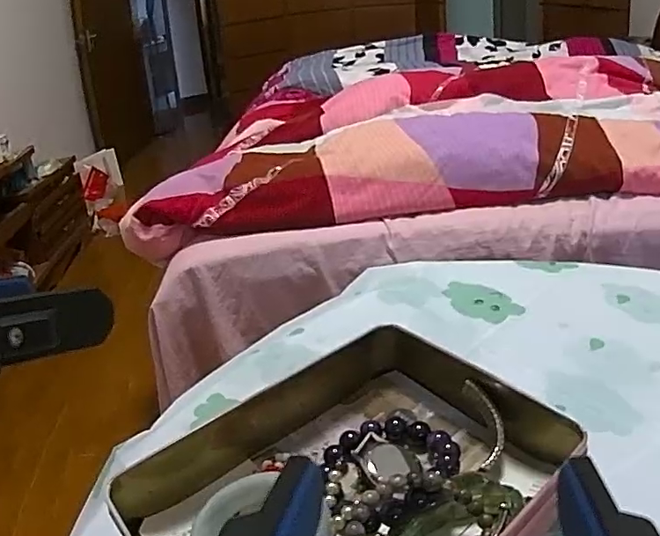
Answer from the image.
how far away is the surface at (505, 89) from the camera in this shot 1156 millimetres
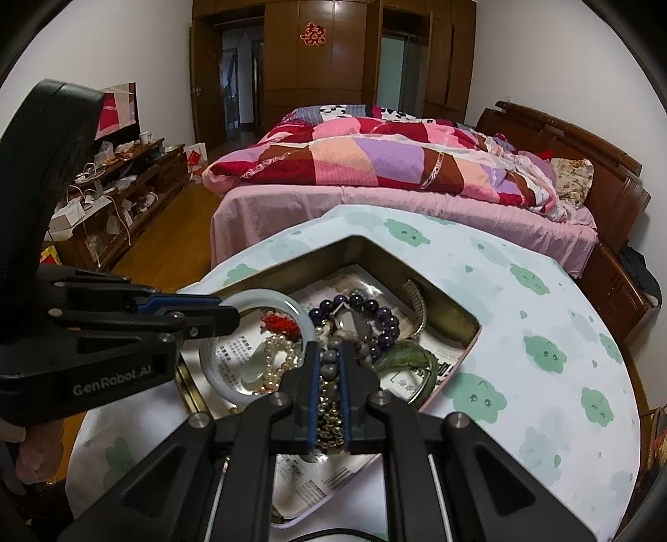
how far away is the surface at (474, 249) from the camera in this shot 309 millimetres
